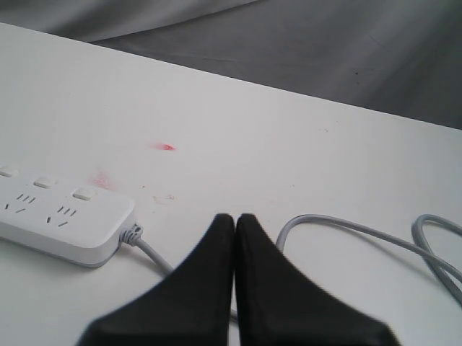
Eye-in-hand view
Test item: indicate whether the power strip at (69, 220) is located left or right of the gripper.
Left

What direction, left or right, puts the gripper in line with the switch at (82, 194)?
Left

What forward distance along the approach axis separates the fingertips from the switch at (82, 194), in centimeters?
Roughly 20.2 centimeters

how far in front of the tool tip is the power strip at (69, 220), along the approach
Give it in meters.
Roughly 0.172 meters

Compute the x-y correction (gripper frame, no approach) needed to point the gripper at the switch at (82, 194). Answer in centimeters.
Left 13.7 centimeters, down 7.5 centimeters

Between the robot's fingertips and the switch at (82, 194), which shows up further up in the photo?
The switch at (82, 194)

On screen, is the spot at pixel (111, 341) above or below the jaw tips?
Below

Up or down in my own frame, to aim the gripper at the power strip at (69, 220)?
Down

